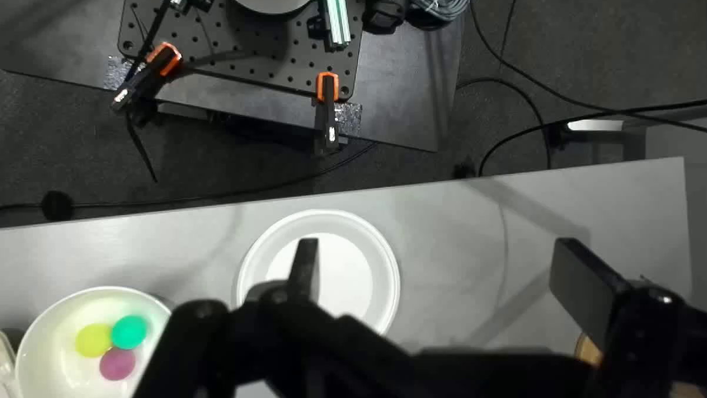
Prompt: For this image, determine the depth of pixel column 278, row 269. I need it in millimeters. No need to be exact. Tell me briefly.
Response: It's 592 mm away.

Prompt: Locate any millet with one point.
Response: I'd need a view that shows the millet, and this one doesn't.

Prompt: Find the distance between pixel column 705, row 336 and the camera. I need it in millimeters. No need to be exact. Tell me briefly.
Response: I'd estimate 111 mm.

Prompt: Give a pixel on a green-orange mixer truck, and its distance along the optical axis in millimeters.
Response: I can't answer that: there isn't a green-orange mixer truck in the photo.

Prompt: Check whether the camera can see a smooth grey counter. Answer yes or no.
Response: yes

